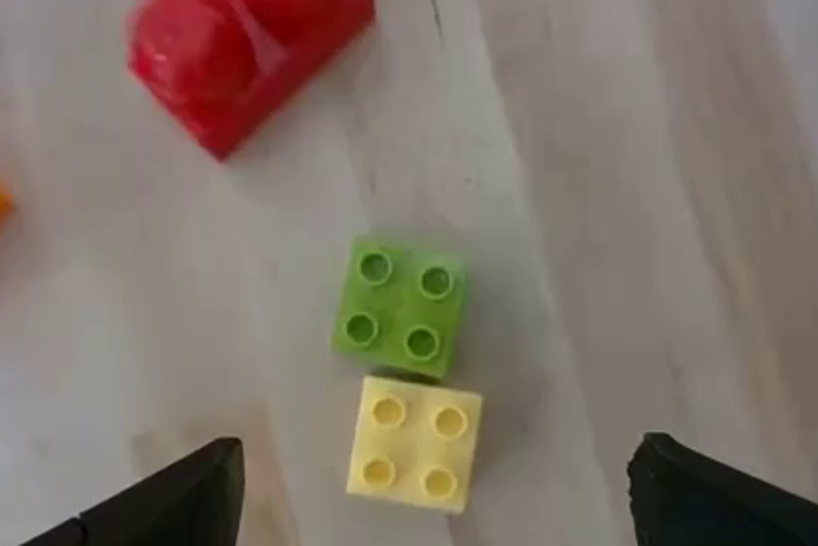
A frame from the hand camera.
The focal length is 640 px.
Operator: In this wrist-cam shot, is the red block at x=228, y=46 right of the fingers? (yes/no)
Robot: No.
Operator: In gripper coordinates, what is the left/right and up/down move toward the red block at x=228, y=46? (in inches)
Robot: Left 1.8 inches and up 2.8 inches.
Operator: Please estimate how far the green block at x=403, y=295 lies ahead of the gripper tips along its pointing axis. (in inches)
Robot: 2.6 inches.
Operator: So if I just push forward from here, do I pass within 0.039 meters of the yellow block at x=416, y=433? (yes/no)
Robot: Yes.
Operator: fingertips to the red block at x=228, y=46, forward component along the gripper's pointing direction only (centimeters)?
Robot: 7.5 centimeters.
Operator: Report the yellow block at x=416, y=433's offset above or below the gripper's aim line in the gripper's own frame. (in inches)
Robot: Down 0.9 inches.
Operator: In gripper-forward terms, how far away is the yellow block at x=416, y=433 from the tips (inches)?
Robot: 2.1 inches.
